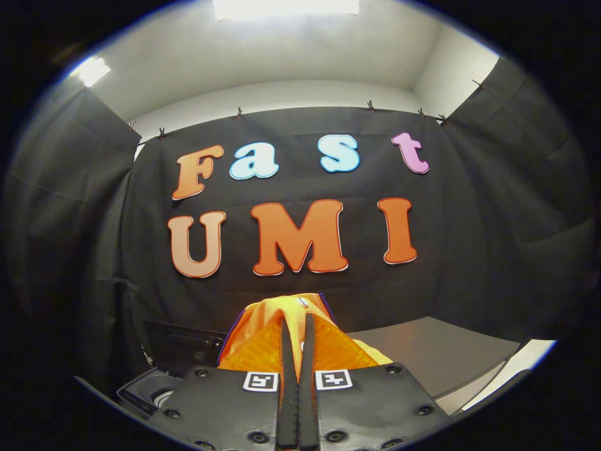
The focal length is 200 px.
how far away is the orange garment at (267,338) from the camera in this shot Looks like 3.8 in.
If I'm looking through this camera, how far away is the spot at pixel (428,363)? Roughly 7.7 in from the viewpoint.
Where along the depth axis is the spot at pixel (339,284), counting from the camera? Approximately 30.5 in.
depth of the spot at pixel (122,237) Looks like 29.6 in.
What's the spatial distance between the orange garment at (267,338) and the spot at pixel (159,234)? My estimate is 41.2 in.
If I drew a straight line from the spot at pixel (133,272) to the spot at pixel (458,211), how long would it be? About 66.4 in, straight-line.
Need depth of the spot at pixel (159,234) from the camera. It's about 34.3 in away.
